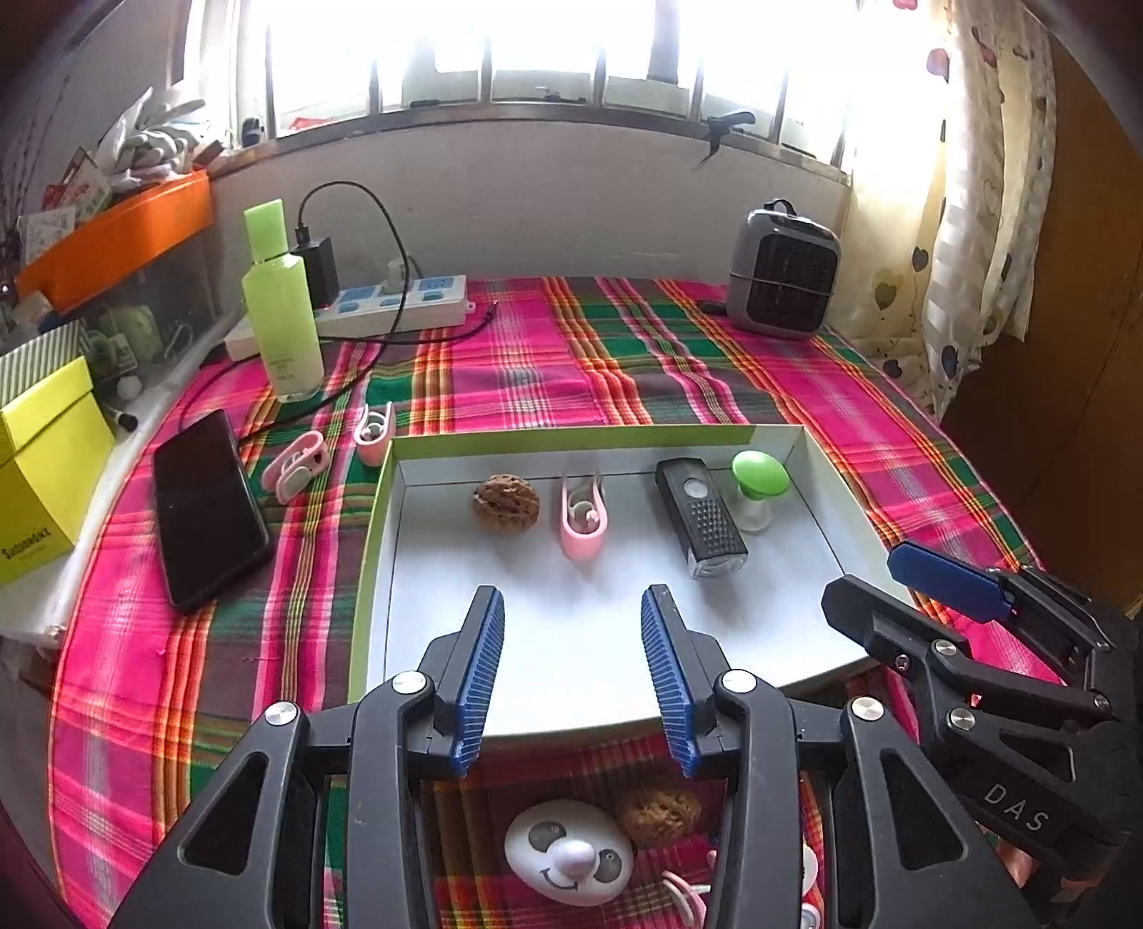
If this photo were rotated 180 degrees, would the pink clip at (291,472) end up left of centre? No.
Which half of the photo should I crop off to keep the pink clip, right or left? Right.
